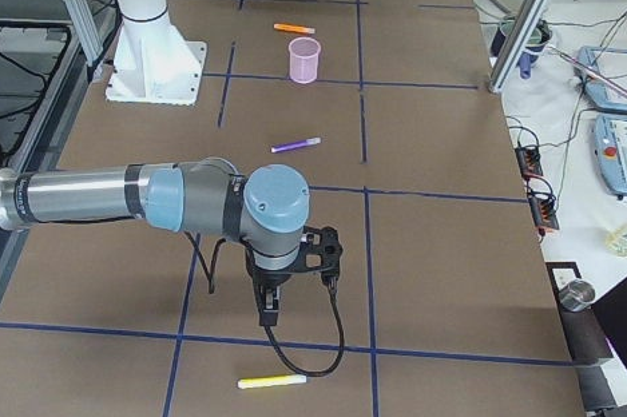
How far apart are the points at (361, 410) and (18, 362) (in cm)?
68.9
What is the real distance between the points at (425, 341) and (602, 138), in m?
0.91
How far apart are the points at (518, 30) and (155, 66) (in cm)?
97.2
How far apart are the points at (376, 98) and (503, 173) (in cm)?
40.5
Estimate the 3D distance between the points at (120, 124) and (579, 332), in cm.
122.7
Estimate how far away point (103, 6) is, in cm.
134.2
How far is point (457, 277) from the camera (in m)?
1.10
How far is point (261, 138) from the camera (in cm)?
134.3
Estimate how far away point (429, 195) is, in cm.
123.1
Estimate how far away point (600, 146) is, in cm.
143.4
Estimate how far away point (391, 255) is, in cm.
113.9
